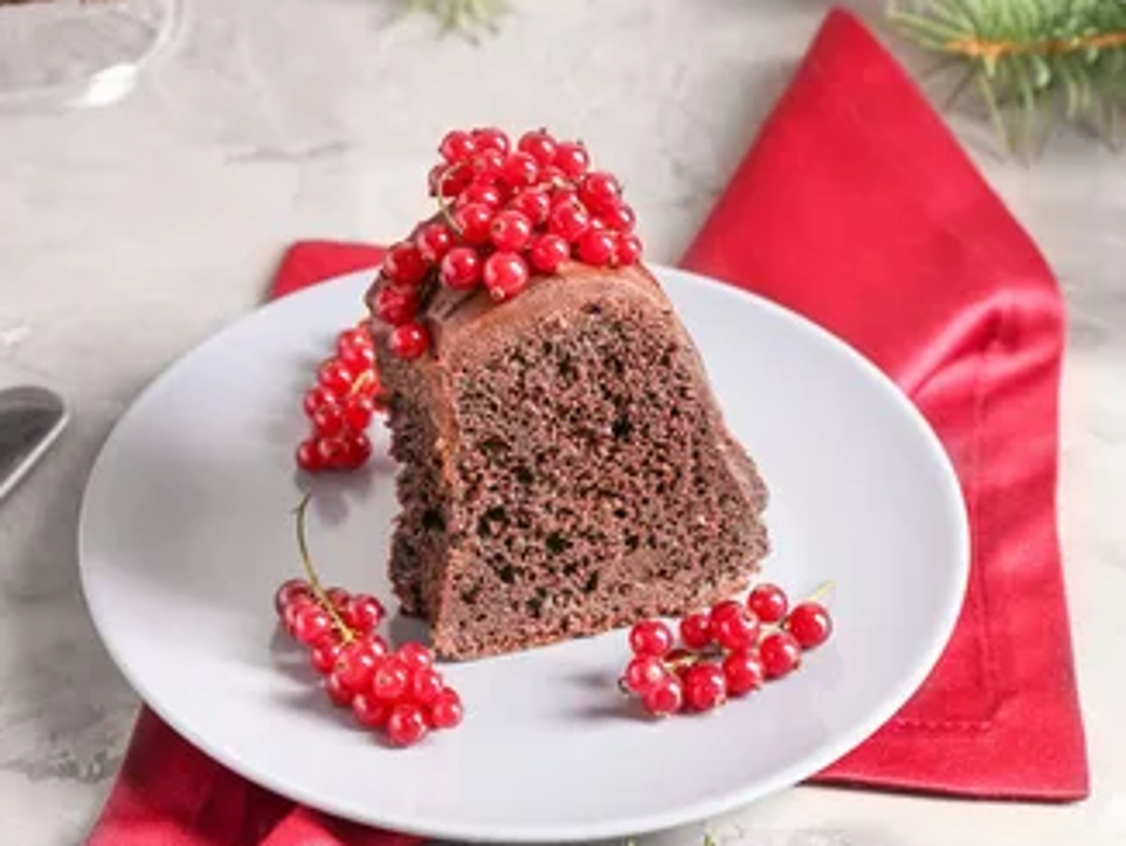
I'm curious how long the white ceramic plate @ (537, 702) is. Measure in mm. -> 185 mm
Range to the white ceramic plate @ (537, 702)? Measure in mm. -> 949 mm
